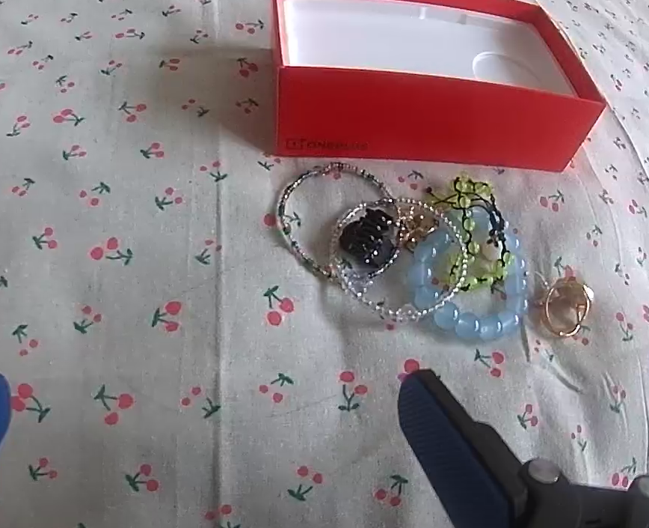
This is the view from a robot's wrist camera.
**Question:** The surface at <484, 469> and the red box at <431, 126>: distance?
**Answer:** 0.175 m.

**Question:** What's the depth of the red box at <431, 126> in this frame?
**Answer:** 0.217 m.

**Question:** Determine whether the surface at <484, 469> is located at a distance greater than 0.037 m from the camera. Answer yes or no.
**Answer:** Yes.

**Question:** Next, the distance between the surface at <117, 293> and the surface at <42, 421>.
**Answer:** 0.063 m.

